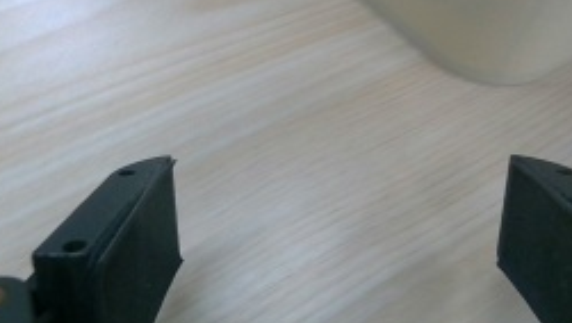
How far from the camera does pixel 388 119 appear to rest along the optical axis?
14.2 centimetres

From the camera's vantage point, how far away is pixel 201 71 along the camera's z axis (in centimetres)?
14.9

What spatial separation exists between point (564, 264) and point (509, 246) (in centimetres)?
2.8

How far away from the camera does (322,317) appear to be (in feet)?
0.369

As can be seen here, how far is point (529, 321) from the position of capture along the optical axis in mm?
113

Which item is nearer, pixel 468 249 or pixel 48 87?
pixel 468 249

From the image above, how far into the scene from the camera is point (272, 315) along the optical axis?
112 mm

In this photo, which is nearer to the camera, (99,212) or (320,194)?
(99,212)

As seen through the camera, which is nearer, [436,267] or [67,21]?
[436,267]

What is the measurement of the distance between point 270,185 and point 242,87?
3.4 cm

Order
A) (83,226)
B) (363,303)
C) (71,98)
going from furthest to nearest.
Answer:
1. (71,98)
2. (363,303)
3. (83,226)

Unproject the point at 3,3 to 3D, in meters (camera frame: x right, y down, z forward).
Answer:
(-0.090, -0.051, 0.160)

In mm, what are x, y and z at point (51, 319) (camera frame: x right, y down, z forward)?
(-31, 21, 66)

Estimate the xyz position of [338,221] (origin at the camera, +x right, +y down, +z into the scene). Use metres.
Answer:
(0.013, 0.015, 0.125)

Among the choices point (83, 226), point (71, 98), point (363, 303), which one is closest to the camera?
point (83, 226)

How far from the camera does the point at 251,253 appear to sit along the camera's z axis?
0.393 feet

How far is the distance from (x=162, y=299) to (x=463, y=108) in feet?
0.326

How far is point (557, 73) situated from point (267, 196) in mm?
102

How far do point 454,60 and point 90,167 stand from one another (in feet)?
0.355

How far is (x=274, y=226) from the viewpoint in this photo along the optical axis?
123mm

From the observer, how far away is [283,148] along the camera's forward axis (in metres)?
0.135

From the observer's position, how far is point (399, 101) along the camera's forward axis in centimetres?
14.6

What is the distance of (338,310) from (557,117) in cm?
9.0
